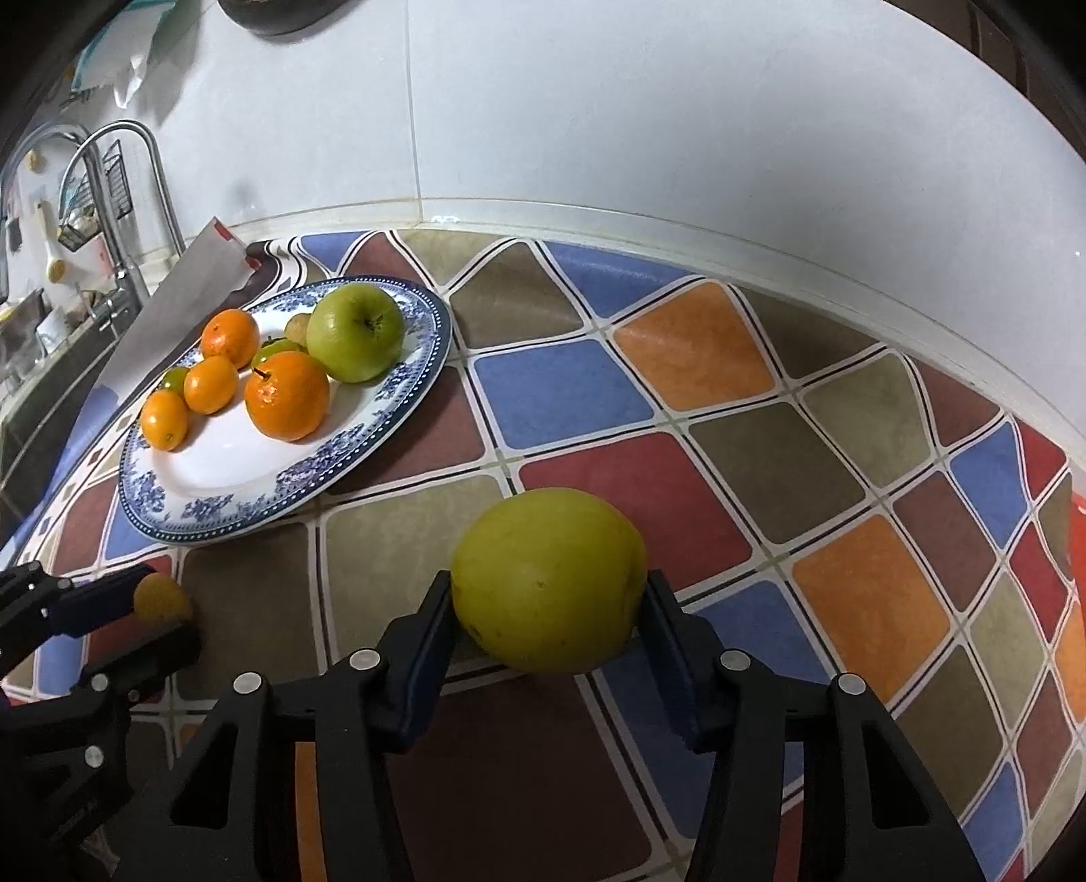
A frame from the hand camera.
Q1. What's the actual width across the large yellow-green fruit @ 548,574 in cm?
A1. 4.6 cm.

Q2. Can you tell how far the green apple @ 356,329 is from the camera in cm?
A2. 16.6 cm.

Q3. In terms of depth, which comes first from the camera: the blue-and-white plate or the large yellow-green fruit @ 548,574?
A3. The large yellow-green fruit.

